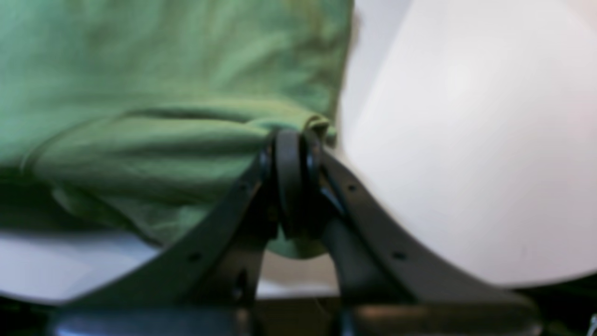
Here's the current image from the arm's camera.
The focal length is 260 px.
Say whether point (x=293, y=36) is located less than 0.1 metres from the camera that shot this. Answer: no
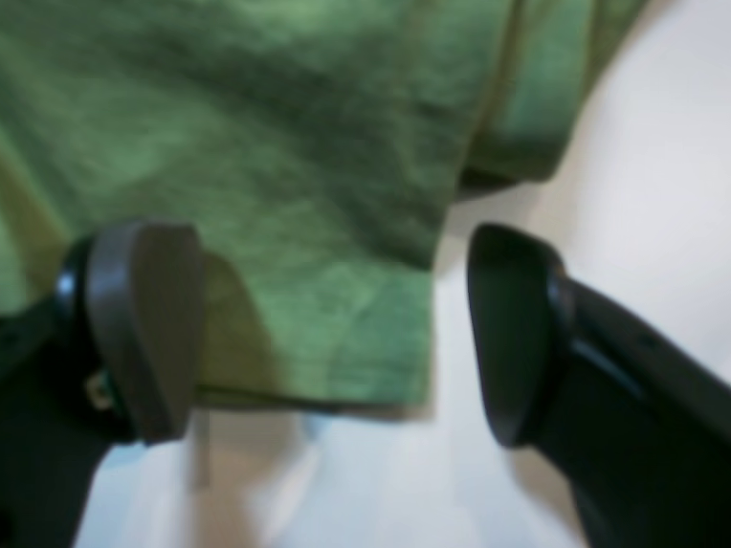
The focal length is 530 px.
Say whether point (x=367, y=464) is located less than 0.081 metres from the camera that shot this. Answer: no
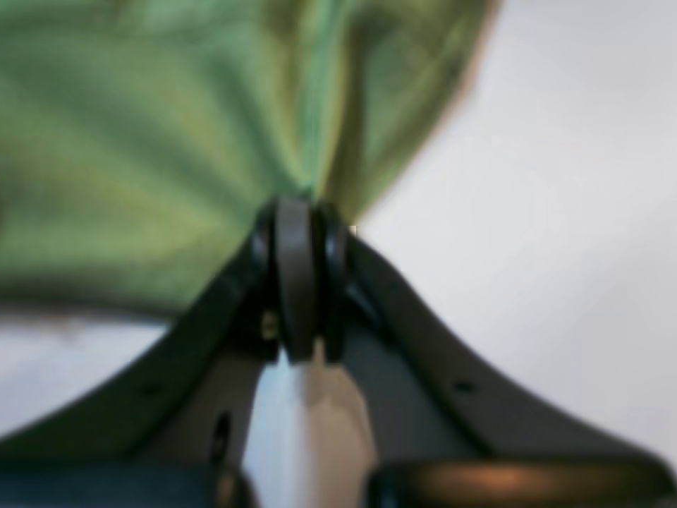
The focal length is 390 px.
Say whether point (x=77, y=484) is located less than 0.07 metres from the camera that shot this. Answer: yes
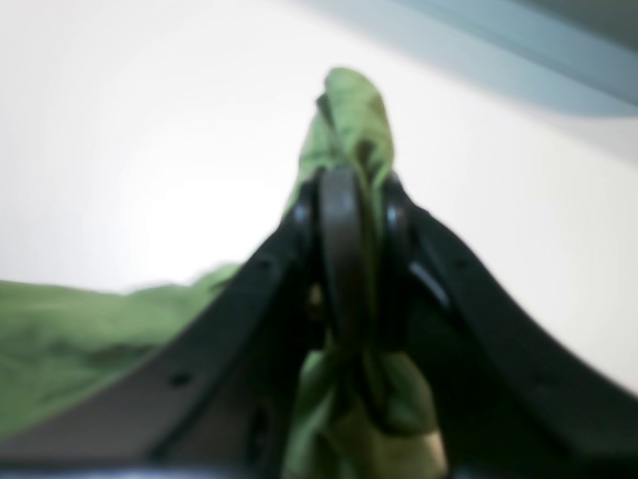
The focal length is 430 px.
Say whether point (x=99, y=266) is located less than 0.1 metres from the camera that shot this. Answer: no
